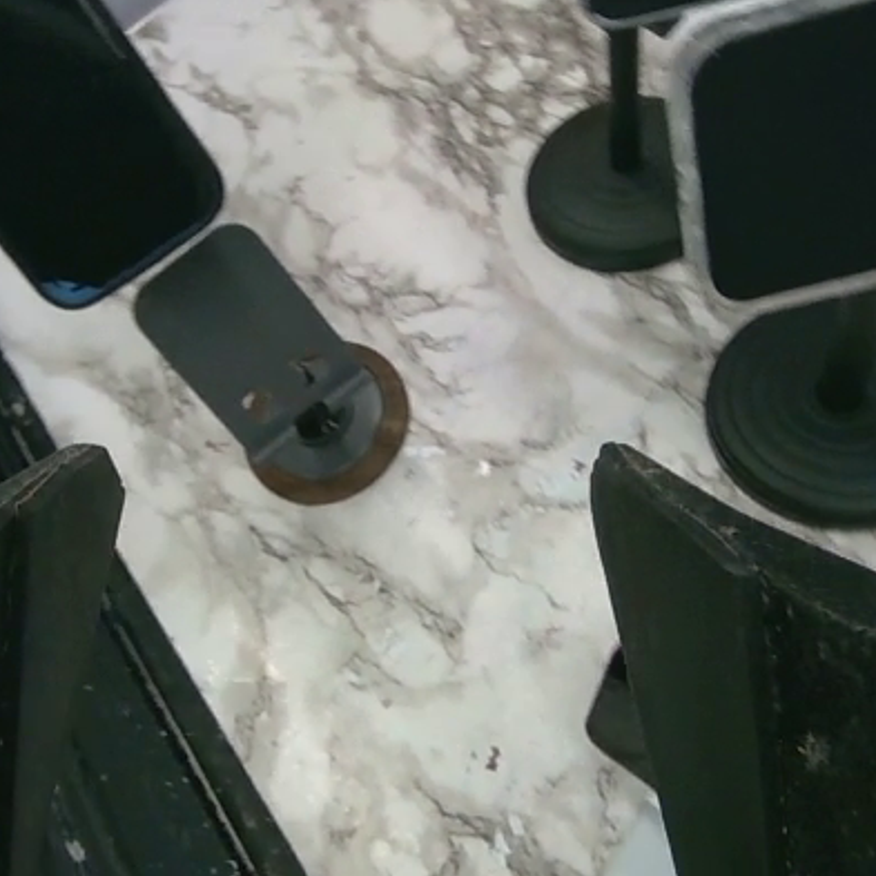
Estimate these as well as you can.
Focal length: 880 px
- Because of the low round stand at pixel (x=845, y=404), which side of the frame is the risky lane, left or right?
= right
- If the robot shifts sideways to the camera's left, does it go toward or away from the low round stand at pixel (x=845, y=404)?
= away from
